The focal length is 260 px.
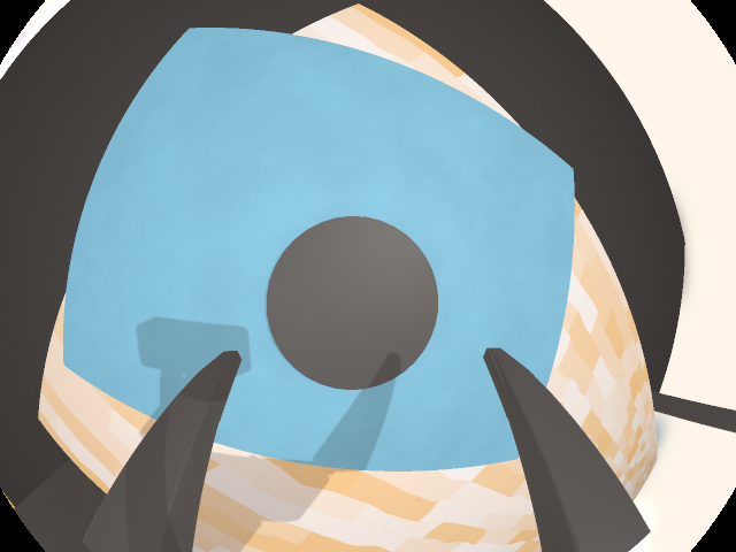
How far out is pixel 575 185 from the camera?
1177mm

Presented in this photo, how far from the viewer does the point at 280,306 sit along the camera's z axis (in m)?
0.14

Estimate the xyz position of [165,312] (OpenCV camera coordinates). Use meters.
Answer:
(-0.122, 0.022, 0.126)

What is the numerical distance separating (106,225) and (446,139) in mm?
251

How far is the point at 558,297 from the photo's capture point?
19.4cm

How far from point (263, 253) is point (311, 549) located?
0.825ft

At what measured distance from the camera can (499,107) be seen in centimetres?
18.7

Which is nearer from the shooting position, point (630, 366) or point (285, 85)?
point (285, 85)

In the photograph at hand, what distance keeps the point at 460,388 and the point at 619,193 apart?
2.40m

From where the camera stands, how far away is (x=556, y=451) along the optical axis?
53 mm

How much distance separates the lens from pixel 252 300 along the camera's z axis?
139 millimetres

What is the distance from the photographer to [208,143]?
133mm

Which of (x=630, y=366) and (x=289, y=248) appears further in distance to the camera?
(x=630, y=366)

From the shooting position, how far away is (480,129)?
17.9 centimetres

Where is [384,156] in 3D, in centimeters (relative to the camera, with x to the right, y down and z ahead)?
(1.1, -7.7, 15.9)

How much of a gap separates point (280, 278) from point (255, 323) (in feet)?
0.10

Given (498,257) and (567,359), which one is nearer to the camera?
(498,257)
